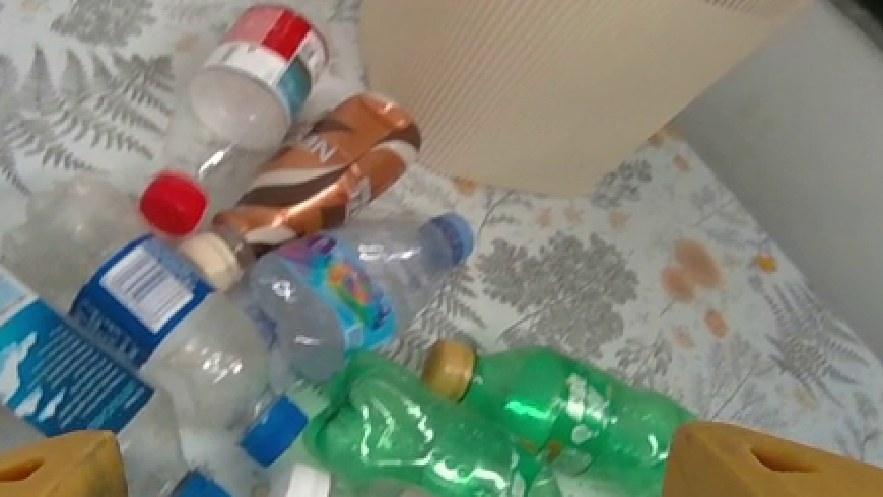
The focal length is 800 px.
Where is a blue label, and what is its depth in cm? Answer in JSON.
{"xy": [147, 287], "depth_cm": 34.4}
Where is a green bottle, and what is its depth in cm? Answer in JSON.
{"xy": [384, 424], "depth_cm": 35.4}
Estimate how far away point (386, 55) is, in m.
0.556
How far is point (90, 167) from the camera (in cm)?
43.9
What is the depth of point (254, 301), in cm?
38.7
